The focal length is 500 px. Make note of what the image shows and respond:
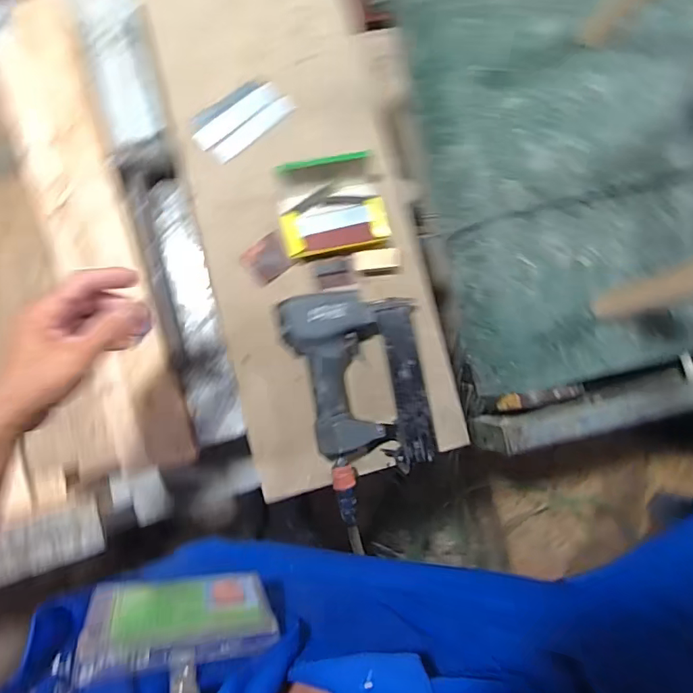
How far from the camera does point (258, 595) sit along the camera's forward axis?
31.4 cm

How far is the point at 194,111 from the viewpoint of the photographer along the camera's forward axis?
656 millimetres

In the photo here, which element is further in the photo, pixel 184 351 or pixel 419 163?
pixel 419 163

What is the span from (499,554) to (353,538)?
954mm

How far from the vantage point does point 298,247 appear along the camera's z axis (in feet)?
2.12

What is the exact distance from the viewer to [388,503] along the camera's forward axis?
1.43 m

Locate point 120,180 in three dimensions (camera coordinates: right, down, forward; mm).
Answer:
(-280, -207, 621)

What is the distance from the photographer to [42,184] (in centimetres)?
61.9

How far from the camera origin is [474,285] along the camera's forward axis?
86.2 cm

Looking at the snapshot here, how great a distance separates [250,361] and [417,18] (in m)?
0.68

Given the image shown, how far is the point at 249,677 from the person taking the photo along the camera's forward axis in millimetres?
233

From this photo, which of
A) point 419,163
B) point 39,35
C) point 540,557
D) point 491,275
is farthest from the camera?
point 540,557

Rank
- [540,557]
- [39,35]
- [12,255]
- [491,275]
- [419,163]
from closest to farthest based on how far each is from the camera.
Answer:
[39,35]
[491,275]
[419,163]
[12,255]
[540,557]

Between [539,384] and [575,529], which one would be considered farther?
[575,529]

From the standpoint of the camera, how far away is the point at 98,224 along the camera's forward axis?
636 millimetres

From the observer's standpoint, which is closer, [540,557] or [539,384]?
[539,384]

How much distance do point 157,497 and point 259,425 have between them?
24.1cm

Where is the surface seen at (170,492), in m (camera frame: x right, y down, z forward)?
(-0.265, 0.219, 0.753)

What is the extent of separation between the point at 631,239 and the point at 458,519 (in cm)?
91.0

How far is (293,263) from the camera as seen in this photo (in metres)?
0.65

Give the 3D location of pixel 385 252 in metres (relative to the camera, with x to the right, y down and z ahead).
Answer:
(0.050, -0.121, 0.644)

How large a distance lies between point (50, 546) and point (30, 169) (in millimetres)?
471

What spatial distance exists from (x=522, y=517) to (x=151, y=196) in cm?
120.6
